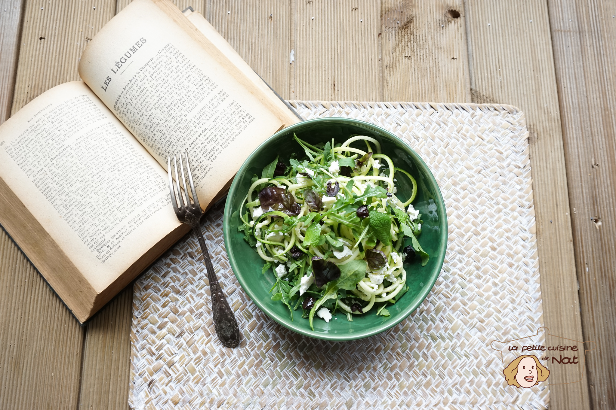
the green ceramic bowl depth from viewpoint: 43.5 centimetres.
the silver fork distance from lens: 44.2 centimetres.
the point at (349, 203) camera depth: 40.5 centimetres.
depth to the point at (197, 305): 46.6 centimetres.
